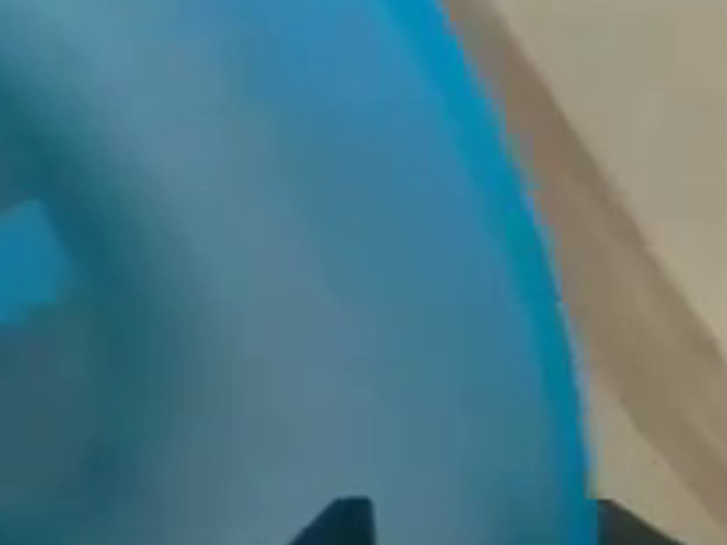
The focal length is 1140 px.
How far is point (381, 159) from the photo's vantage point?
13.5 cm

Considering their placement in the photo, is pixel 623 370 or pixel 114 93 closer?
pixel 114 93

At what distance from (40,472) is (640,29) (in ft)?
0.320

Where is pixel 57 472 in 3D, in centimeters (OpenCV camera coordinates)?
(-4.2, 2.7, 15.5)

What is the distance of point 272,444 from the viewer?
148mm

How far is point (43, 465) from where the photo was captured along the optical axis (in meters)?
0.155

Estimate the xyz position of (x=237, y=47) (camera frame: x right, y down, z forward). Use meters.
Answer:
(-0.014, -0.025, 0.131)

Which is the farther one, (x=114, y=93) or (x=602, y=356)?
(x=602, y=356)

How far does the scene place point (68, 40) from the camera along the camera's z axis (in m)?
0.129

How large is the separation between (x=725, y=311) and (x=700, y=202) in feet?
0.052

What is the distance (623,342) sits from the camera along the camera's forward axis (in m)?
0.153

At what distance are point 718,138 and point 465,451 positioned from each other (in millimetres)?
51

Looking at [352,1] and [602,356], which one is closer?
[352,1]

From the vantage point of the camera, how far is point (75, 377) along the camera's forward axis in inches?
5.76

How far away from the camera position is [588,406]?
0.511 ft

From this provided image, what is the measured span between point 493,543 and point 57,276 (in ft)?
0.208

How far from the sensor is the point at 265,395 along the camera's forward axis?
144mm

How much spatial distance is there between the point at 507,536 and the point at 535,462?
0.010 meters

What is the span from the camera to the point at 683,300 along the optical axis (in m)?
0.152

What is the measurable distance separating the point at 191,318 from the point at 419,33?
0.143 feet

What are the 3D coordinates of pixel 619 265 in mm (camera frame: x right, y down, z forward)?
(34, -1, 150)
